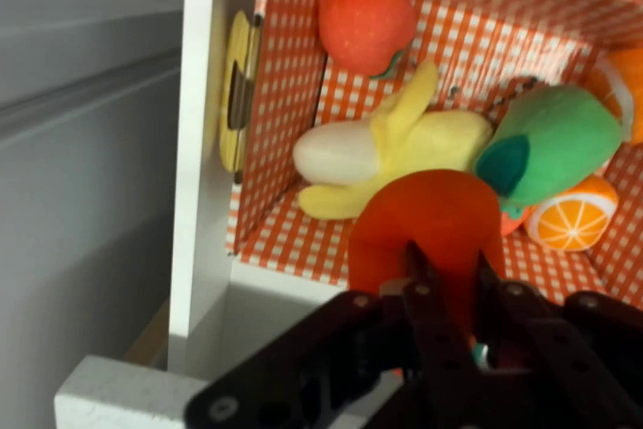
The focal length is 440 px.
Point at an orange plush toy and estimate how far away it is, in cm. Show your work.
Location: (368, 27)
Endpoints: (320, 38), (412, 38)
Size in pixels = 412 - 320 = 92 px
Actual size ≈ 5.3 cm
Depth = focal length * actual size / size in pixels = 440 * 5.3 / 92 = 25.3 cm
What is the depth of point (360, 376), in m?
0.122
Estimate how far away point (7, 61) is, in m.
0.263
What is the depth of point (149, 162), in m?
0.464
